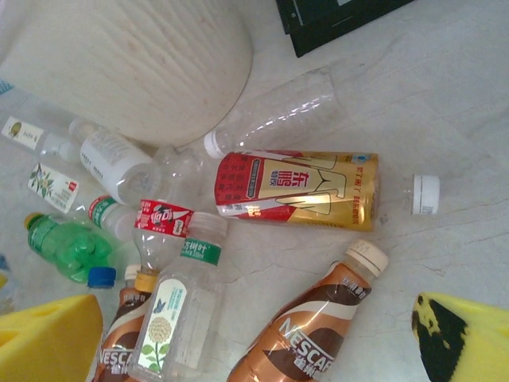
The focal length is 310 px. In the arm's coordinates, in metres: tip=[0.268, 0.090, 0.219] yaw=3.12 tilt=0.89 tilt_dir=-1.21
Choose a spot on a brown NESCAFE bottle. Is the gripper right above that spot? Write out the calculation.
Brown NESCAFE bottle: pixel (310, 330)
Where the gripper would land: (349, 306)
Error right in the image ≈ -0.027 m
Error up in the image ≈ -0.017 m
Image right, in the arm's axes = (cos(yaw), sin(yaw)) = (cos(3.12), sin(3.12)) = (-1.000, 0.022)
Image up, in the arm's axes = (-sin(yaw), cos(yaw)) = (-0.022, -1.000)
Move = error right × image right + error up × image up = -0.027 × (-1.000, 0.022) + (-0.017) × (-0.022, -1.000) = (0.027, 0.016) m
New position = tip + move = (0.268, 0.090) + (0.027, 0.016) = (0.295, 0.106) m
Length of the move = √(0.027² + 0.016²) = 0.031 m
Lined up (within 0.02 m)? 0.031 ≥ 0.02, so no
